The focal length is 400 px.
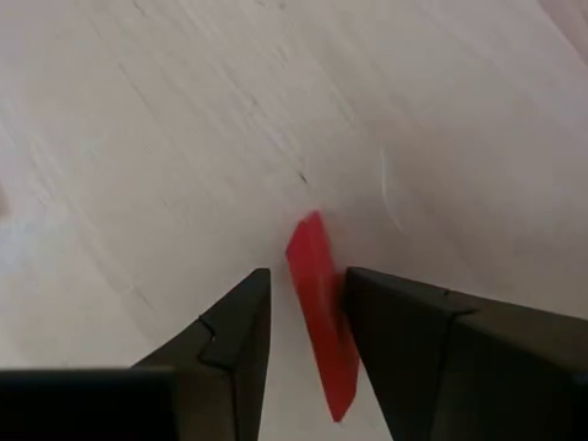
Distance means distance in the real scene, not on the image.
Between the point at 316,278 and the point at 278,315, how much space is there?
1.9 centimetres

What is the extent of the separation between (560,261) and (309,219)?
58mm

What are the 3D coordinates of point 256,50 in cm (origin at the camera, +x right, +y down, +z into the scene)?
(-1.0, -4.3, 9.9)

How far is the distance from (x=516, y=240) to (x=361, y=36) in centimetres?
6.0

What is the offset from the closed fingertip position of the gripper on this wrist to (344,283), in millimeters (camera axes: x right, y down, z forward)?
(8, -2, -5)

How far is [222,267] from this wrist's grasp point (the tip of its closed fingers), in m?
0.026

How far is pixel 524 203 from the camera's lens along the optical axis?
9.2 cm

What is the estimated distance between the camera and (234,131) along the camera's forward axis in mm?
104

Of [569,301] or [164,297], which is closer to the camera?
[569,301]

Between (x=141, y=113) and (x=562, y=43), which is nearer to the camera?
(x=562, y=43)

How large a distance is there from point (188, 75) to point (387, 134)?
5.4 centimetres

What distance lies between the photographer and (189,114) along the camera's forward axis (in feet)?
0.346

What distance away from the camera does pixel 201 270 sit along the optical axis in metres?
0.112

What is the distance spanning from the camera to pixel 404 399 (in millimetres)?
78

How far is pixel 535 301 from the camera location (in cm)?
9.5

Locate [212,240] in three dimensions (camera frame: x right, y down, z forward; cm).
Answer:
(-2.3, 0.6, 10.9)

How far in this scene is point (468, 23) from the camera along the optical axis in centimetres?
8.9

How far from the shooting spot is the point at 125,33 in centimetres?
10.6

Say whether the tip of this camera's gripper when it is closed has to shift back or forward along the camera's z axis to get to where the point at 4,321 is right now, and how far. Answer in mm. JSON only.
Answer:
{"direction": "forward", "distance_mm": 20}

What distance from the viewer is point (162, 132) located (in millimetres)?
108

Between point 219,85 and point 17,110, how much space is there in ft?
0.219

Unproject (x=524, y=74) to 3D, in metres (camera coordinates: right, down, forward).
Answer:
(0.050, -0.032, 0.089)

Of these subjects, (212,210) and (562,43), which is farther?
(212,210)

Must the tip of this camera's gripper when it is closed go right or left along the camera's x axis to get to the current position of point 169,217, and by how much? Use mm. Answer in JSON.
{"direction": "left", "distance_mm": 41}

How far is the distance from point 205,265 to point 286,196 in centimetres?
3.1
